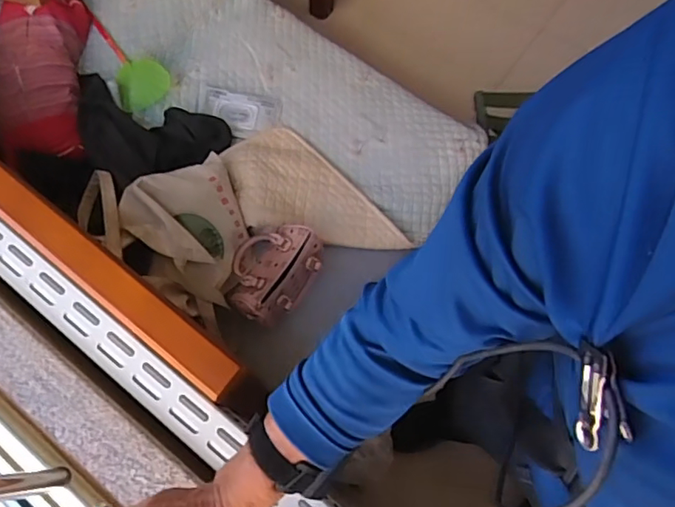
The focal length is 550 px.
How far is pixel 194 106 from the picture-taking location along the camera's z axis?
120.5 centimetres

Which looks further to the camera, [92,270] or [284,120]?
[284,120]

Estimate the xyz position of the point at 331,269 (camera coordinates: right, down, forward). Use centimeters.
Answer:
(-1.3, 3.0, 106.0)

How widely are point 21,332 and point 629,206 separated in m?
0.741

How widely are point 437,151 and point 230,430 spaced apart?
793 millimetres

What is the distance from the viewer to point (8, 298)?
0.729 meters

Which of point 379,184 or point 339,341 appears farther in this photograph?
point 379,184

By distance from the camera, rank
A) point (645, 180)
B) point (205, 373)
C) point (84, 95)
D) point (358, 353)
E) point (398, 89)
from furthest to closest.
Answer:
point (398, 89), point (84, 95), point (205, 373), point (358, 353), point (645, 180)

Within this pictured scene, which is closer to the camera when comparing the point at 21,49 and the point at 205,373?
the point at 205,373

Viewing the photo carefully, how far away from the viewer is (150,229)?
98.4cm

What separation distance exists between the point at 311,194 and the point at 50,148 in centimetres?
54.9

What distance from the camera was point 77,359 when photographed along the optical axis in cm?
71.3

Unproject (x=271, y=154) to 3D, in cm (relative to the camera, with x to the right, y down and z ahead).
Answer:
(-14.2, -21.4, 116.4)

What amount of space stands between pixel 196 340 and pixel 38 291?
0.865ft

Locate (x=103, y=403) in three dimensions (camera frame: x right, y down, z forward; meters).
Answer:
(-0.303, 0.194, 0.686)

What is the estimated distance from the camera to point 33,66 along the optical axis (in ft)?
3.720

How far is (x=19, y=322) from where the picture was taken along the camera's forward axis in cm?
71.5

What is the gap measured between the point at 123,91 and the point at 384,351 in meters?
1.058

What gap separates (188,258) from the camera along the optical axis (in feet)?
3.140

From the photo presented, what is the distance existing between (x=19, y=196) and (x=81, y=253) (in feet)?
0.460

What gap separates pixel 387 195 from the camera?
118.7 centimetres

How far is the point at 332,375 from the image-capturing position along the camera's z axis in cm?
43.4

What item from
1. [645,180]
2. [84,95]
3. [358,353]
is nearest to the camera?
[645,180]
